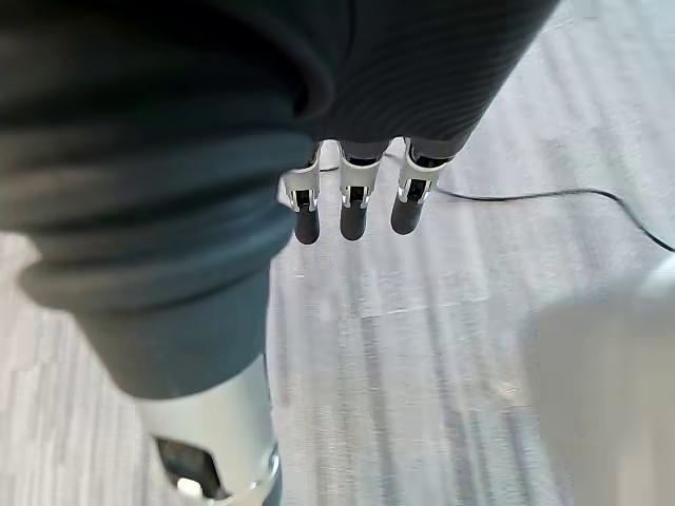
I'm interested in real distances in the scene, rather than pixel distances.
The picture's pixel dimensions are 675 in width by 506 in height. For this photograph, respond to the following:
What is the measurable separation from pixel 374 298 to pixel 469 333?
6.69 inches

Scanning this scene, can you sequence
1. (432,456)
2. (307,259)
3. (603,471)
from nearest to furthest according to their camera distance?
(603,471)
(432,456)
(307,259)

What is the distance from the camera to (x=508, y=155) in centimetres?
55.0

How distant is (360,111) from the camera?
72mm

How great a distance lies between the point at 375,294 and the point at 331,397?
0.209 m

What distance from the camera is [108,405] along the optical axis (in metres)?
0.873

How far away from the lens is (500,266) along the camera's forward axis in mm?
522

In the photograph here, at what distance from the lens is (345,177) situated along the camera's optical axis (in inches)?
6.03

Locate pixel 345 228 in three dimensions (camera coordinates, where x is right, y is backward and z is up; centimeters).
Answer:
(1.0, -19.9, 2.4)

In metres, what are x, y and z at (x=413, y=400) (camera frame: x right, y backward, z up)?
(0.140, -0.535, -0.222)

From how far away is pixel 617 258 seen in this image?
0.457 meters

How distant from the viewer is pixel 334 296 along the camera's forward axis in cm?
63.4

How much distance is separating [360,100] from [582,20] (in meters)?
0.742

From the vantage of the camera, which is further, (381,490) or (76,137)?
(381,490)

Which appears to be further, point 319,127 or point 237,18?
point 319,127

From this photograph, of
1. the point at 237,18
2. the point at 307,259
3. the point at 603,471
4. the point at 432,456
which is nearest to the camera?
the point at 237,18

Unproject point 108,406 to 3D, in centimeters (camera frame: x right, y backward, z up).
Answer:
(-60.6, -87.2, -38.1)

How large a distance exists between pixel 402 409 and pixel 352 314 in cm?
18.3

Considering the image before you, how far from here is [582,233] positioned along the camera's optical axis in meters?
0.483

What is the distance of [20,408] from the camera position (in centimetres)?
108.0

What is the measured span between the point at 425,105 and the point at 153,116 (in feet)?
0.192

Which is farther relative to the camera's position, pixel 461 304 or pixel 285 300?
pixel 285 300

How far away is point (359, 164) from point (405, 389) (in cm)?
49.2
